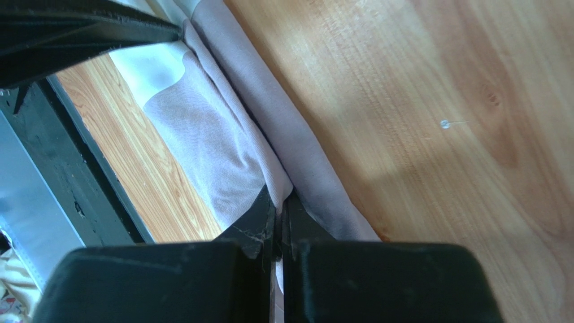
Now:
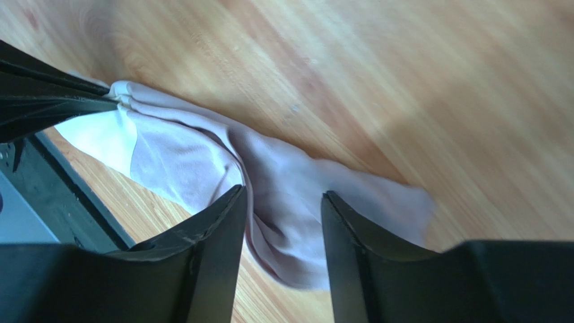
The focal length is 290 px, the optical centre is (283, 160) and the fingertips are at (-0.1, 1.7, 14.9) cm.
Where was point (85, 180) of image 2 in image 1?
[97, 143]
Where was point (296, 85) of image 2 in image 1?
[464, 91]
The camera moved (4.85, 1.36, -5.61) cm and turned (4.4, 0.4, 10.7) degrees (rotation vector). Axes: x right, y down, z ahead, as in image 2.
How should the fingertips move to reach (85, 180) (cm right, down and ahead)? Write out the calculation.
Same point in image 1: (97, 143)
Lens distortion: small
Without the rotation = (97, 143) rotated by (-4.4, -0.4, -10.7) degrees = (96, 200)
Shift in y = 200 - 180 = 20 px
Pixels from centre = 200 - 160 = 40 px
Depth = (focal length * move down - pixels from centre * move ahead) / shift = (290 * 1.36 - 40 * (-5.61)) / 20 = (394.4 - (-224.4)) / 20 = 618.8 / 20 = 30.9 cm
Right of the camera ≈ -21.3 cm
Down from the camera ≈ 2.2 cm
Offset = (right, down, depth) - fingertips = (-21.3, 2.2, 30.9) - (-0.1, 1.7, 14.9) = (-21.2, 0.5, 16.0) cm
Would closing now pinch that exact spot? no
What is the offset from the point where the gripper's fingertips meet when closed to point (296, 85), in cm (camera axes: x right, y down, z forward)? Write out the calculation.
Same point in image 1: (464, 91)
Lens distortion: small
Without the rotation = (464, 91) rotated by (-4.4, -0.4, -10.7) degrees = (444, 83)
Shift in x = 444 - 296 = 148 px
Pixels from centre = 444 - 283 = 161 px
Depth = (focal length * move right - pixels from centre * move ahead) / shift = (290 * 4.85 - 161 * (-5.61)) / 148 = (1406.5 - (-903.21)) / 148 = 2309.71 / 148 = 15.6 cm
Right of the camera = (x - centre x) * depth / focal length = (296 - 283) * 15.6 / 290 = 0.7 cm
Down from the camera = (y - centre y) * depth / focal length = (85 - 160) * 15.6 / 290 = -4.0 cm
Offset = (right, down, depth) - fingertips = (0.7, -4.0, 15.6) - (-0.1, 1.7, 14.9) = (0.8, -5.7, 0.7) cm
Would closing now pinch that exact spot? no
